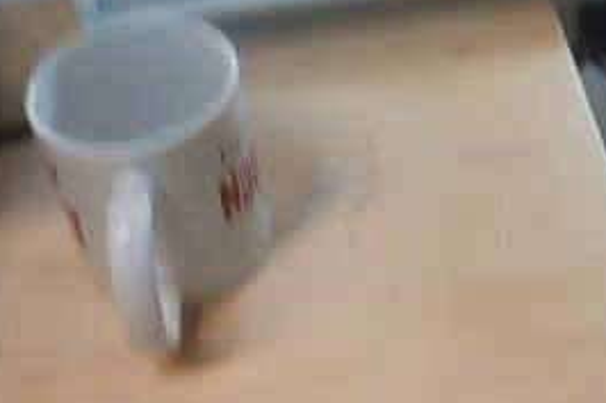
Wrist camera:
Input: Give an estimate of the overall length of the white mug.
Output: 11.6cm
Input: To grasp the white mug, what opening width is needed?
Output: 7.4cm
Input: i need the depth for the white mug
Output: 57.5cm
